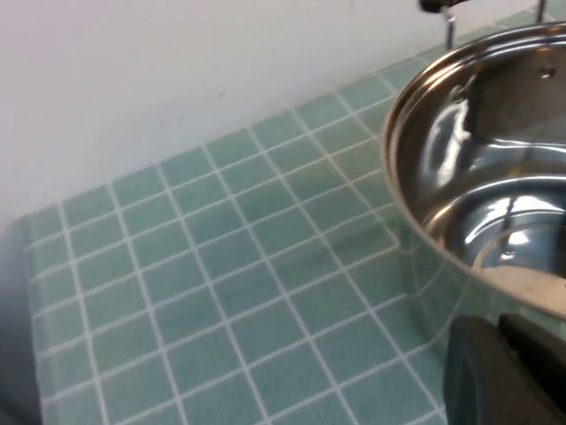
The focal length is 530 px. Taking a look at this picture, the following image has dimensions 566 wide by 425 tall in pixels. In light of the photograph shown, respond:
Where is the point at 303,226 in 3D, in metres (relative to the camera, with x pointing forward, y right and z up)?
(0.490, 0.022, -0.006)

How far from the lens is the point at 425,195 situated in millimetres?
406

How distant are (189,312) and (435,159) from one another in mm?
230

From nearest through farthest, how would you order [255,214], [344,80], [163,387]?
[163,387], [255,214], [344,80]

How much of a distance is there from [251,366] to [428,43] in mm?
449

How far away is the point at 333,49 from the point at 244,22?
4.54 inches

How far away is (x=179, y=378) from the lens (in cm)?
40.2

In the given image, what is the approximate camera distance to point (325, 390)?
1.236ft

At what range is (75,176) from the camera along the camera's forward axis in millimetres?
557

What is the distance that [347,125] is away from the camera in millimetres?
582

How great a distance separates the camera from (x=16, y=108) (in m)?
0.48

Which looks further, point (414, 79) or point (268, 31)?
point (268, 31)

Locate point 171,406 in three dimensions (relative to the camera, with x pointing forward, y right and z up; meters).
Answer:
(0.387, -0.078, -0.135)

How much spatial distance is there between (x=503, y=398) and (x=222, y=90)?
520 mm

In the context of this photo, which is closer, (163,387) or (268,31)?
(163,387)

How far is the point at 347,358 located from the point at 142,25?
0.34 meters

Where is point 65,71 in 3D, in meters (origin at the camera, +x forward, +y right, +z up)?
(0.481, -0.191, 0.132)

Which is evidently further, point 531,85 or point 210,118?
point 210,118

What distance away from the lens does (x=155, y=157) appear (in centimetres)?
58.3

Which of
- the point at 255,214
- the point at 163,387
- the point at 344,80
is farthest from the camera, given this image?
the point at 344,80

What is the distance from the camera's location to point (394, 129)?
0.35 metres

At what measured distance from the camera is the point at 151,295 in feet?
1.52
